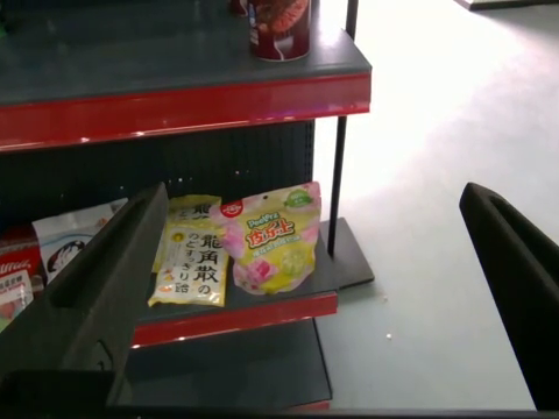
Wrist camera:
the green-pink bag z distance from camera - 62.1 cm
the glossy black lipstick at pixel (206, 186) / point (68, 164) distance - not visible
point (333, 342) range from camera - 115.1 cm
